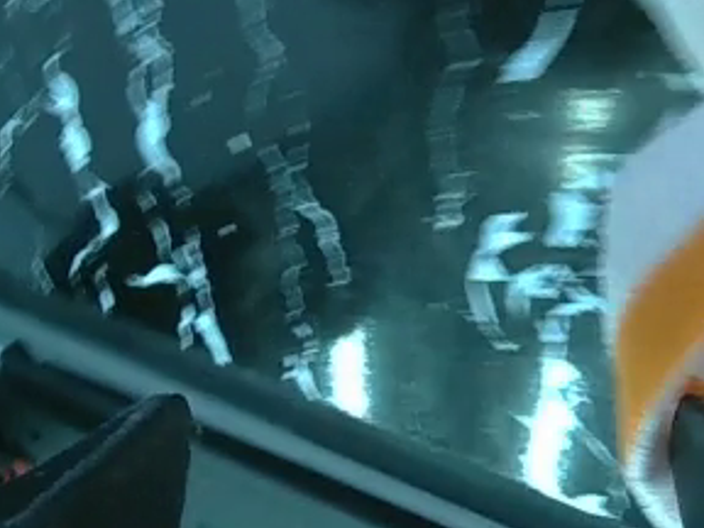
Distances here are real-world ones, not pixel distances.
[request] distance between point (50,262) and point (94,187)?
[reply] about 47 mm
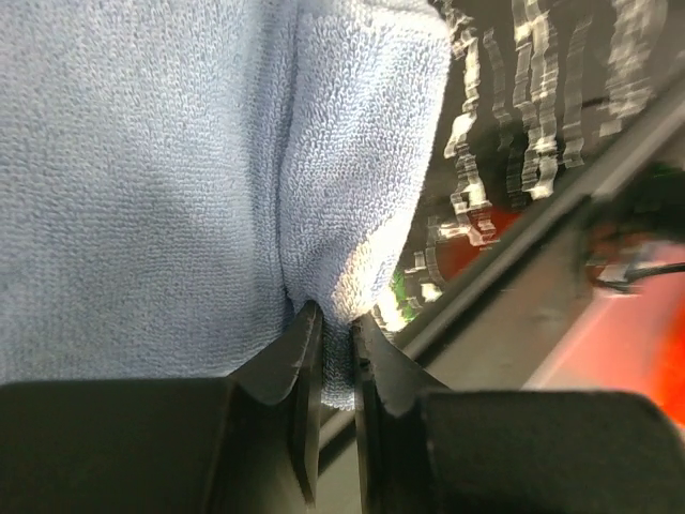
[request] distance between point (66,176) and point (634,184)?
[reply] about 383 mm
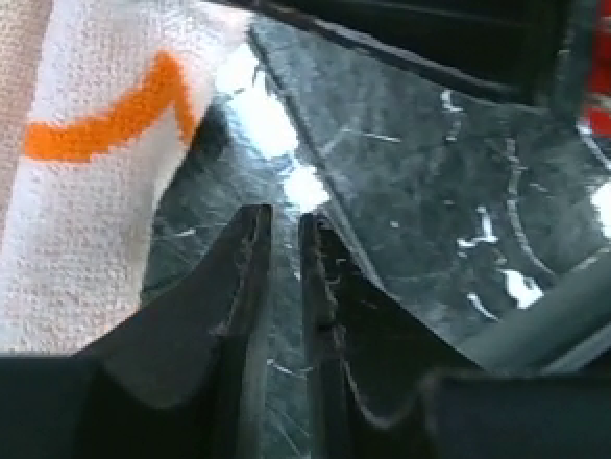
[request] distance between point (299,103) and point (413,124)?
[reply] about 29 mm
